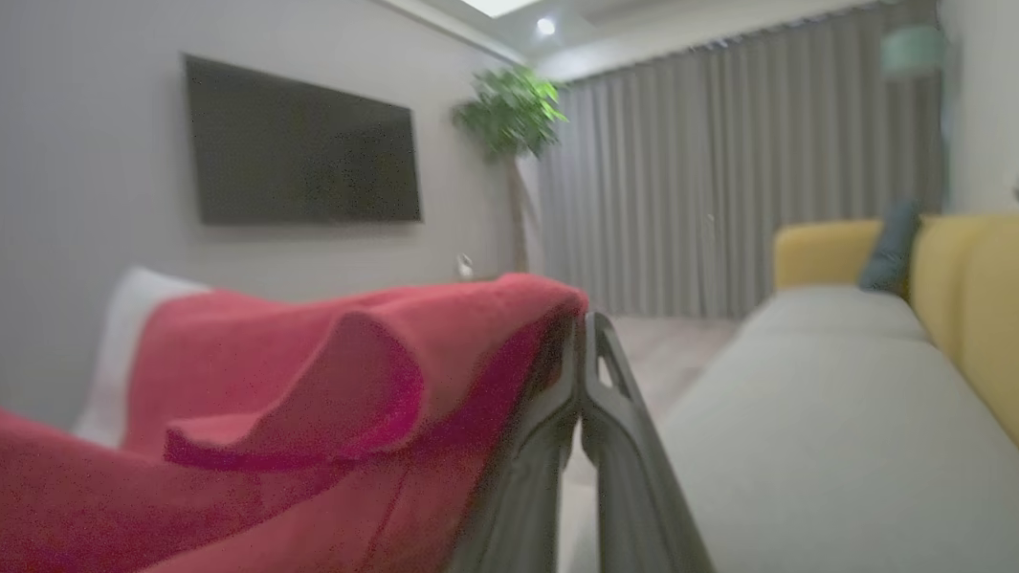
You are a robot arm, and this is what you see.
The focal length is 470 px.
Moving the center of a region of interest from the TV over to the plant, is the horizontal move to the left or right?
Right

A curtain drawn across the picture starting from the left side would cover which first, the plant or the TV?
The TV

